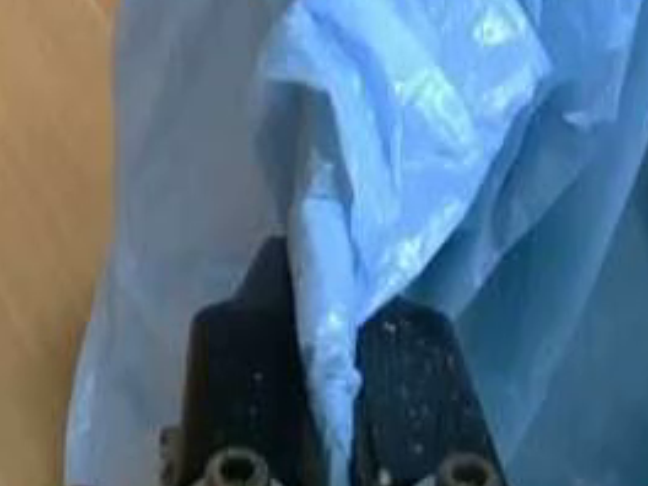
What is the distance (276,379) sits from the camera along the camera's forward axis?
104 mm

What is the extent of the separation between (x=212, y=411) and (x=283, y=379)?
1.0cm

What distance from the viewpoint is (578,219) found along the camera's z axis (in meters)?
0.198

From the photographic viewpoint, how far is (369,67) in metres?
0.117

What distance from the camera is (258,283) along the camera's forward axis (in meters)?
0.117

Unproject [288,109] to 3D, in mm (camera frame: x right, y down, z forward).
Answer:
(-5, -14, 116)

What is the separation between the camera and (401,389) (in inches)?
4.16

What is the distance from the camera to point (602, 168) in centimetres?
19.0

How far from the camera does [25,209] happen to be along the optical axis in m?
0.365

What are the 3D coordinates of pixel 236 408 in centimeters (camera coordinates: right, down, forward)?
(-1.1, 1.6, 10.0)

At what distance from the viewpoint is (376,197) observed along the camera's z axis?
0.379ft

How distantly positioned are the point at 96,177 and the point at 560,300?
0.780 ft

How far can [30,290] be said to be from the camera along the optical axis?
350mm

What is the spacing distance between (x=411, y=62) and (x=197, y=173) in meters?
0.043

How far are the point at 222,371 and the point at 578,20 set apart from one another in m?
0.087

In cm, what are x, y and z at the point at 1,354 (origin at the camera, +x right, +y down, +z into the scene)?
(-14.2, 3.7, 33.8)
